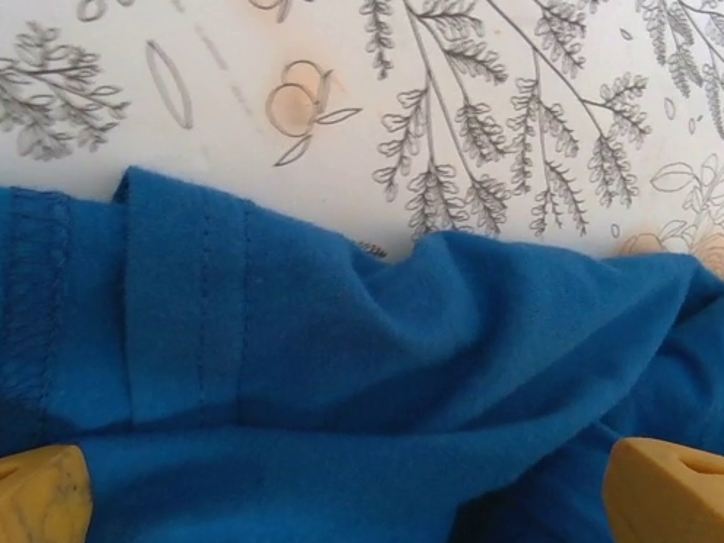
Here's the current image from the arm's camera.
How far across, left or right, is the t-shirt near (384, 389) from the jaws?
right: 0.7 cm
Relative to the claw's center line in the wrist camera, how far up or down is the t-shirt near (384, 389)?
up: 0.7 cm
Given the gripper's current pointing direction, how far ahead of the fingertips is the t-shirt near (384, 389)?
about 1.2 cm
